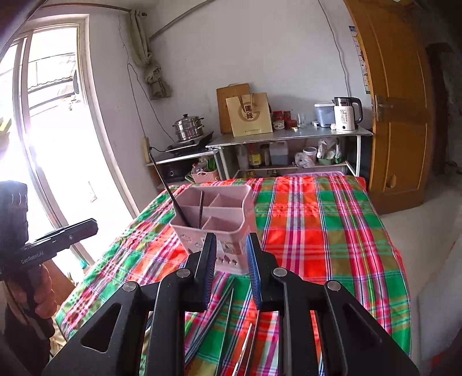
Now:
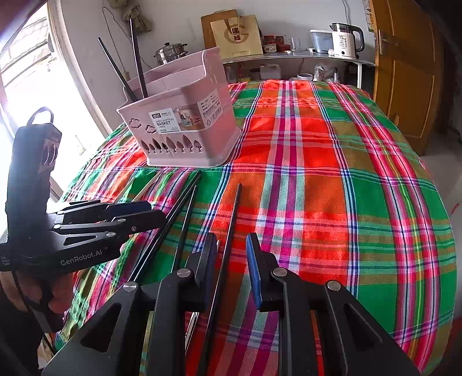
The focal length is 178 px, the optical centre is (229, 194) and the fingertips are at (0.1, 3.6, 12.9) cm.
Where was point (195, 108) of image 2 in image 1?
[237, 244]
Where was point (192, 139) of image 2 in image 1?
[231, 258]
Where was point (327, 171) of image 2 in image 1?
[317, 279]
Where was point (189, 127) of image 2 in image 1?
[231, 252]
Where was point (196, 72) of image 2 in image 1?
[235, 213]
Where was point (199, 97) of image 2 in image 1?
[240, 237]
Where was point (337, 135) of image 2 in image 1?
[330, 246]
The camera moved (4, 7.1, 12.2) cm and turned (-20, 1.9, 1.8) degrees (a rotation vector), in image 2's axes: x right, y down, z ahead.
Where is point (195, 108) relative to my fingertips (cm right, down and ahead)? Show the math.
Match in image 1: (237, 244)
Lens distortion: too large to triangulate
Depth by eye ≈ 17.0 cm
Right of the camera ≈ -3.6 cm
Down from the camera ≈ -9.0 cm
From the fingertips = (right, down, depth) - fingertips = (-3.6, -9.0, 17.0) - (0.1, 3.6, 12.9) = (-3.7, -12.6, 4.1) cm
Would closing now pinch that exact spot? no
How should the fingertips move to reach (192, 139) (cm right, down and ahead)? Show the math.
Match in image 1: (231, 258)
Lens distortion: too large to triangulate
Depth by eye ≈ 20.6 cm
Right of the camera ≈ -4.5 cm
Down from the camera ≈ -6.6 cm
From the fingertips = (right, down, depth) - fingertips = (-4.5, -6.6, 20.6) - (0.1, 3.6, 12.9) = (-4.6, -10.2, 7.7) cm
Would closing now pinch that exact spot? no
